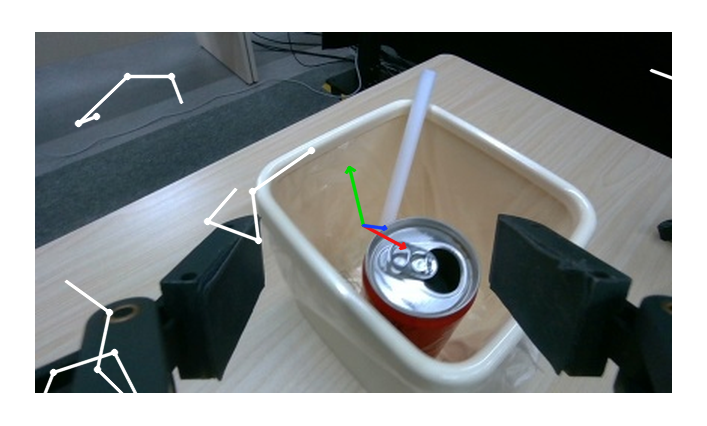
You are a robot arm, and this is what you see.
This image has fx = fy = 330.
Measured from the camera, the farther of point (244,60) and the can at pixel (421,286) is point (244,60).
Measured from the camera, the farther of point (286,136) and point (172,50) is point (172,50).
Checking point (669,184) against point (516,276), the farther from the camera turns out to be point (669,184).
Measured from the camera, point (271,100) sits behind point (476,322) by 51.6in.
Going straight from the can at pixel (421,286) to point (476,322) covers 6.6in.
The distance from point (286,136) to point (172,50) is 73.8in.
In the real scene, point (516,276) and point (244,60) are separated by 70.8in, point to point.
